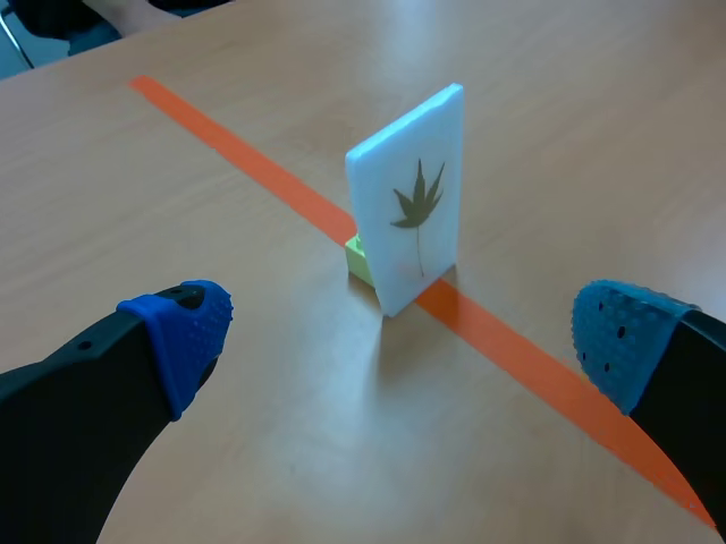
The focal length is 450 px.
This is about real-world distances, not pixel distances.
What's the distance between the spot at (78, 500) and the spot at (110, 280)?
7.2 inches
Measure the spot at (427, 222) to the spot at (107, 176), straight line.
8.7 inches
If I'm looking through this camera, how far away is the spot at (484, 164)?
10.6 inches
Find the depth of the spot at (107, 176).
11.1 inches
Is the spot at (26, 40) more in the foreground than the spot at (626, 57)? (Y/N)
N
